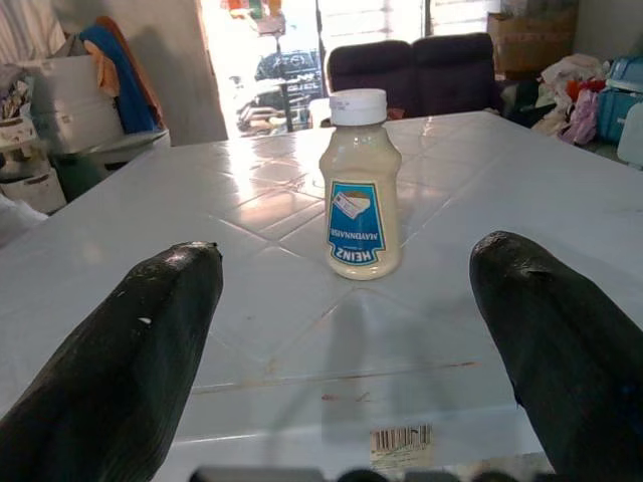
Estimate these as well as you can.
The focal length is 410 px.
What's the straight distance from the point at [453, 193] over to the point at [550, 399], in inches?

Looks like 16 in.

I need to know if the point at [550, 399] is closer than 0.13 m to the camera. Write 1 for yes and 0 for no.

1

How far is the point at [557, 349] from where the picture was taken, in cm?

About 7 cm from the camera.

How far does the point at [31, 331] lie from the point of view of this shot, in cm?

The point at [31, 331] sits about 29 cm away.

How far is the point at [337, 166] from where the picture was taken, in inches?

Its depth is about 11 in.

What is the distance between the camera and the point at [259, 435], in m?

0.20 m or so.

